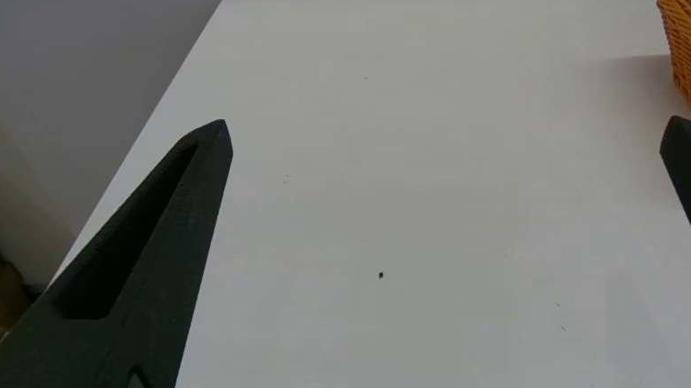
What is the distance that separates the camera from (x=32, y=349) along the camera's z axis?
74 mm

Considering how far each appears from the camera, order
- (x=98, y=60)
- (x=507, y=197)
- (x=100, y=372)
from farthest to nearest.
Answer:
(x=98, y=60), (x=507, y=197), (x=100, y=372)

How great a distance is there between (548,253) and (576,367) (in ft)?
0.265

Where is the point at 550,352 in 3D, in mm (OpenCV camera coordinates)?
(115, 89, 314)

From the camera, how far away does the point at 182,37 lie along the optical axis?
0.754 meters

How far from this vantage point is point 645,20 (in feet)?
1.840

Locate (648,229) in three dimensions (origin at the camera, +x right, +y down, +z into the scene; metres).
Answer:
(0.204, 0.024, 0.366)

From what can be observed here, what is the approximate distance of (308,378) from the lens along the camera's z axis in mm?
325

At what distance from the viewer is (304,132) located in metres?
0.485

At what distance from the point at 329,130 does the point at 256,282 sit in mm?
158

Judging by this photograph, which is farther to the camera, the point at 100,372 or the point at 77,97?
the point at 77,97

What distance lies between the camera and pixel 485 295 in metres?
0.347

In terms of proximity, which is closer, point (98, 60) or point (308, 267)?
point (308, 267)

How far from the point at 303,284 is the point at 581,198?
0.201 m

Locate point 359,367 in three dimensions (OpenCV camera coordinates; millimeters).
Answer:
(9, 96, 325)

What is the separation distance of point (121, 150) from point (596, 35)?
0.681 metres

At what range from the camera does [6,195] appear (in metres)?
0.996

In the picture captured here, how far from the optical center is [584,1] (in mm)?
602

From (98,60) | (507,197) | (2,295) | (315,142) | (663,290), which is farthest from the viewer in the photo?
(2,295)

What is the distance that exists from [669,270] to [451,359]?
0.150 metres

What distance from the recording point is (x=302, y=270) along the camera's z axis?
1.248 ft

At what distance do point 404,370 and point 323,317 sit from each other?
0.060 meters
